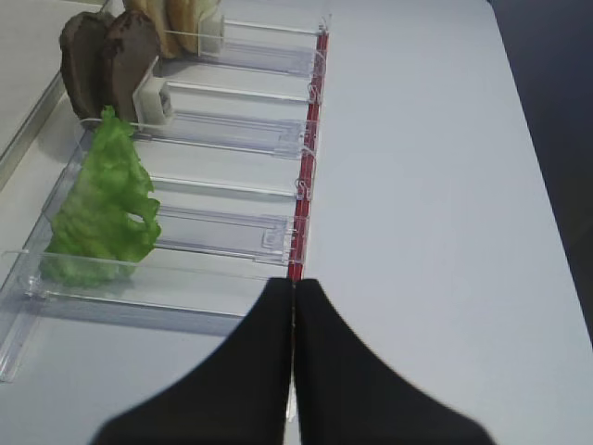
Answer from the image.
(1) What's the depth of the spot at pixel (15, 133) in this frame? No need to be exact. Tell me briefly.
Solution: The camera is 42 cm from the spot at pixel (15, 133).
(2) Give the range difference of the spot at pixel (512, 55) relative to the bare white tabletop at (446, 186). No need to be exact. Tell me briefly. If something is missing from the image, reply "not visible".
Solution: That's about 38 cm.
